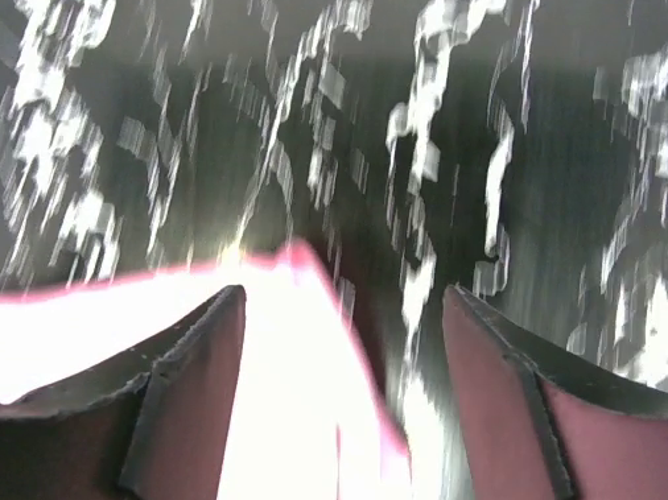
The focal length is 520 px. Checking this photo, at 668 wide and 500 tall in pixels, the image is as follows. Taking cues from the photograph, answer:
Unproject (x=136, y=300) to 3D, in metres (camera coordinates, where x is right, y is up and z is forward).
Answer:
(-0.111, -0.028, 0.295)

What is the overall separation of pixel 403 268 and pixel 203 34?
0.540 ft

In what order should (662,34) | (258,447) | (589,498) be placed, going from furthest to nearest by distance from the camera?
1. (258,447)
2. (662,34)
3. (589,498)

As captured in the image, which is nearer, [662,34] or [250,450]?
[662,34]

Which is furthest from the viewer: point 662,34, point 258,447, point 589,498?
point 258,447

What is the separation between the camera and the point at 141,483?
0.076 metres

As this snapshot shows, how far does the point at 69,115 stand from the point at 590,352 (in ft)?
1.016

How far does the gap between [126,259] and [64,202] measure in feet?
0.163

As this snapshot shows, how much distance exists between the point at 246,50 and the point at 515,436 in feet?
0.800

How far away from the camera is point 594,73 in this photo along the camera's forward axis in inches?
9.61

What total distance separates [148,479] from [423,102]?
0.733 feet

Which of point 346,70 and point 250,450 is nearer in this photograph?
point 346,70

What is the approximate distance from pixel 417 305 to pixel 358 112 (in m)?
0.105

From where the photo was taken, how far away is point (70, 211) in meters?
0.299

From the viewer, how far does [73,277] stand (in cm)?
30.2

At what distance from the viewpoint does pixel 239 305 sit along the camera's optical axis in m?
0.141

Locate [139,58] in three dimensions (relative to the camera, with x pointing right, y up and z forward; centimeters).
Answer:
(-10.7, 10.6, 28.3)

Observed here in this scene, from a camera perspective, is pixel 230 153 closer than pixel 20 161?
Yes

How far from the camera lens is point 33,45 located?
11.54 inches

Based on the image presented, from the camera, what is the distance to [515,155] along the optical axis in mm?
254

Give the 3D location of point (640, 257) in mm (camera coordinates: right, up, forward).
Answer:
(151, -4, 249)

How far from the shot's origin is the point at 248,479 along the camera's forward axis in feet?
0.972

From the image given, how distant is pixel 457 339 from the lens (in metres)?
0.130
